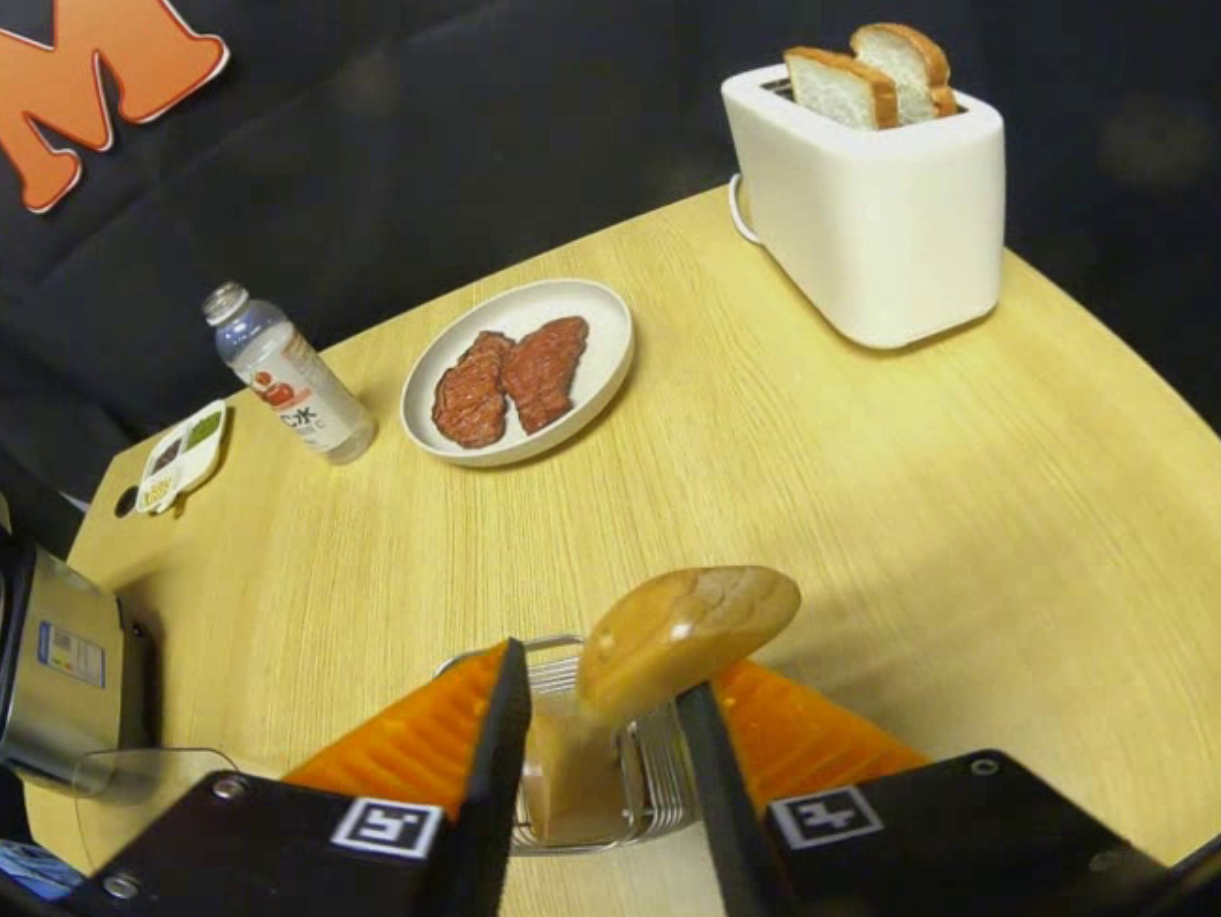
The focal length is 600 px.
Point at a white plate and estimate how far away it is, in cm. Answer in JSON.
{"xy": [534, 301], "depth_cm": 50.1}
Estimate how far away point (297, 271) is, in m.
0.604
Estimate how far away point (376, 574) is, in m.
0.368
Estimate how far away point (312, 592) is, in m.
0.374
